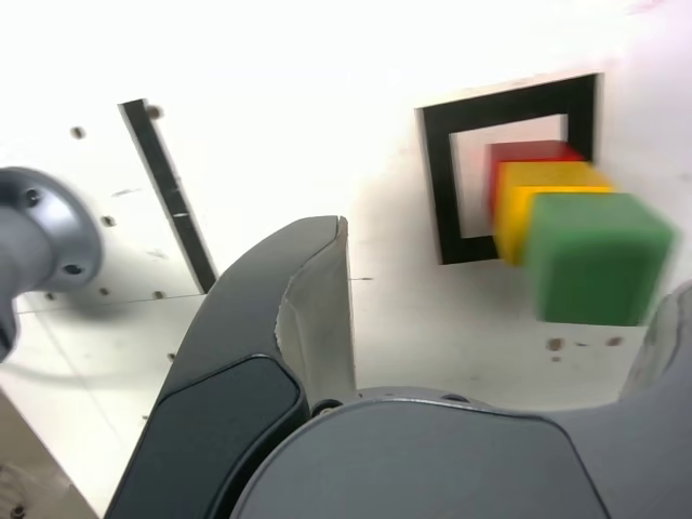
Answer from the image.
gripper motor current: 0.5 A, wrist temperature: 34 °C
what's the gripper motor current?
0.5 A
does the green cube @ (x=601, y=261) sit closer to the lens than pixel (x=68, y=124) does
Yes.
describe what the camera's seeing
A wrist view of an open grey gripper over a white surface, with red, yellow and green blocks stacked by a black square outline and a black strip off to the left.
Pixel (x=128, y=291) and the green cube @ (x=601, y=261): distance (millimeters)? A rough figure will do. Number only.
344
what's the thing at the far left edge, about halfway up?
It's a round grey metal flange with bolt holes, on what looks like a mount or robot base.
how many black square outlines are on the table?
There's one black square outline.
